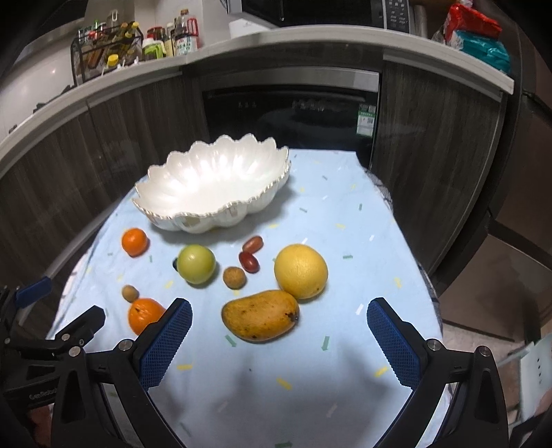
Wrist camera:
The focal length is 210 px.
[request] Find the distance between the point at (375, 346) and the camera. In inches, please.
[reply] Around 6.9 inches.
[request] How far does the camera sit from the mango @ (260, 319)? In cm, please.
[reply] Around 18.0 centimetres.
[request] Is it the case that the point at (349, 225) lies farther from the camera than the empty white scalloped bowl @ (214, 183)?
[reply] Nope.
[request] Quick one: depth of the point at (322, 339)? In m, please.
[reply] Around 0.190 metres.
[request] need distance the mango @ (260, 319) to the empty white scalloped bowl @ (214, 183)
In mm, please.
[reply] Around 319 millimetres.
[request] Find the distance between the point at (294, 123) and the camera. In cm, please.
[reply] Around 54.7 centimetres.
